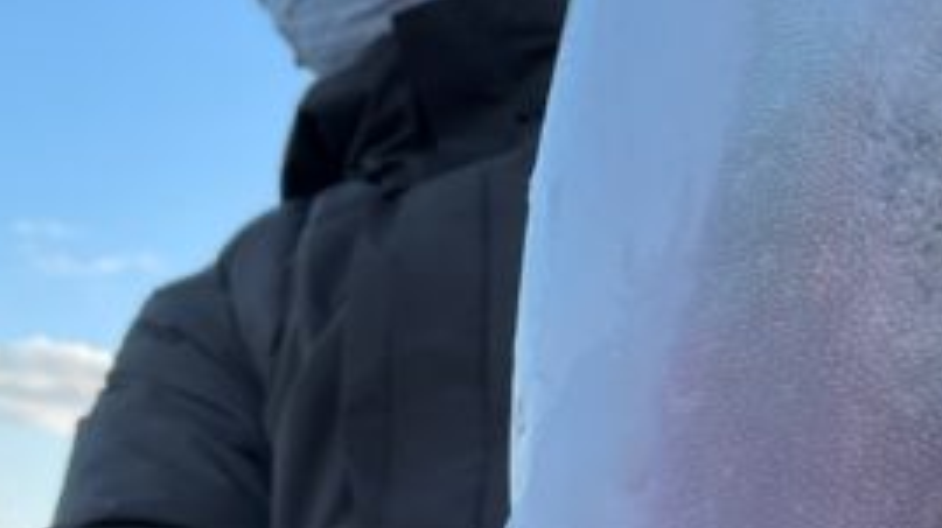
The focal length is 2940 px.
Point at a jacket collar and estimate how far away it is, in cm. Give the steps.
Position in the image: (432, 85)
Edge pixels: (285, 176), (565, 8)
Size in the image = sqrt((565 - 285)**2 + (176 - 8)**2) = 327 px
Actual size ~ 17.7 cm
Distance from the camera = focal length * actual size / size in the image = 2940 * 17.7 / 327 = 159.1 cm
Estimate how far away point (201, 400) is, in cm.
153.0
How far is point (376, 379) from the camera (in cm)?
145.2
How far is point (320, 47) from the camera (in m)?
1.709
